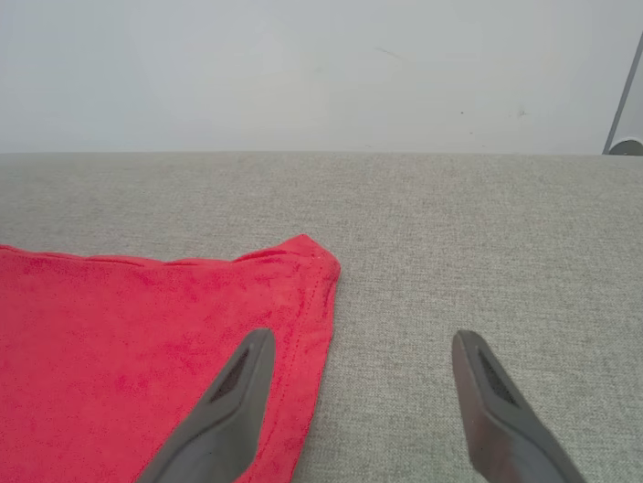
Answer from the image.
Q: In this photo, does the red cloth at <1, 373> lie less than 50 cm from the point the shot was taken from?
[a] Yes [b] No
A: a
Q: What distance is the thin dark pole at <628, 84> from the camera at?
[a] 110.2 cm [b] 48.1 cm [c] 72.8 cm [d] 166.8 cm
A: b
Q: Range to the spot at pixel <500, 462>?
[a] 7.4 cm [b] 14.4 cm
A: a
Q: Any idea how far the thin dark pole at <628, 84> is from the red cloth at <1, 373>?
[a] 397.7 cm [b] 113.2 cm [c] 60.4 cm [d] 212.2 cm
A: c
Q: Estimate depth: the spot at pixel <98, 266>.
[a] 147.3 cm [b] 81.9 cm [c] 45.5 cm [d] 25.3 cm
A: d
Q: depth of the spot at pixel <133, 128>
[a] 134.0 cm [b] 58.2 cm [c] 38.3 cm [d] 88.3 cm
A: b
